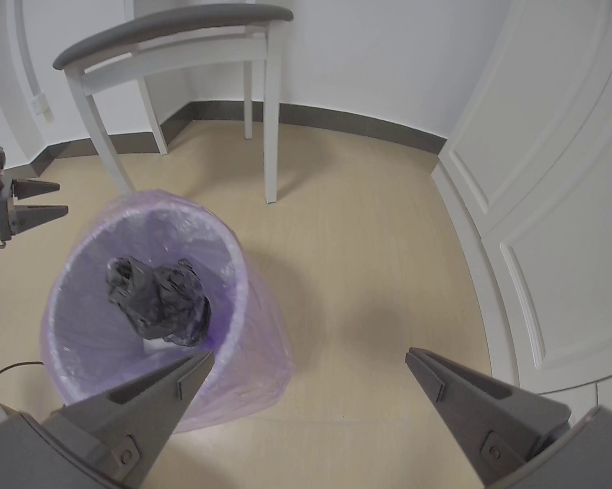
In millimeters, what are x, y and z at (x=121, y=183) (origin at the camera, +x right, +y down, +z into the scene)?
(-388, -130, 342)

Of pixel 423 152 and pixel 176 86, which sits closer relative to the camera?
pixel 176 86

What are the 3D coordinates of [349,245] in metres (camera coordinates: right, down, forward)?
(0.108, 0.001, 0.511)

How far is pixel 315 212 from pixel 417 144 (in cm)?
68.5

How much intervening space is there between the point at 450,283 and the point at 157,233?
62.3cm

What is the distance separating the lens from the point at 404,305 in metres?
0.433

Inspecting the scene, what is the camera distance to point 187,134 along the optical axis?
2.431ft

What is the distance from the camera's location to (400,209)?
608 mm

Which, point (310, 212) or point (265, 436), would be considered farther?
point (310, 212)

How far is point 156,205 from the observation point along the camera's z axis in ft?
0.690

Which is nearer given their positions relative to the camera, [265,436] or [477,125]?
[265,436]

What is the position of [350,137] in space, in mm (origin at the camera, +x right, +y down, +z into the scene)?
(191, -461, 836)

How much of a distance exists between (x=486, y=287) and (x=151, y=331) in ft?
2.201

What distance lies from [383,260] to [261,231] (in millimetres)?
309

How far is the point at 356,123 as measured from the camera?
0.816 meters

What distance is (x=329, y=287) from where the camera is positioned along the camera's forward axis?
44.2 centimetres

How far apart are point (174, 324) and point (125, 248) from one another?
11.7 centimetres

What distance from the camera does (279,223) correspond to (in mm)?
525

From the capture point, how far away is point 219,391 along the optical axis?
0.133m

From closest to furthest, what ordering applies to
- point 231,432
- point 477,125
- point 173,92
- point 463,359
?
point 231,432, point 463,359, point 477,125, point 173,92

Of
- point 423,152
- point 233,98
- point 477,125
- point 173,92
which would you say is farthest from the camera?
point 423,152

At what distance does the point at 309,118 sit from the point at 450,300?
842 millimetres

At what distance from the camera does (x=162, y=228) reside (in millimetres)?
211
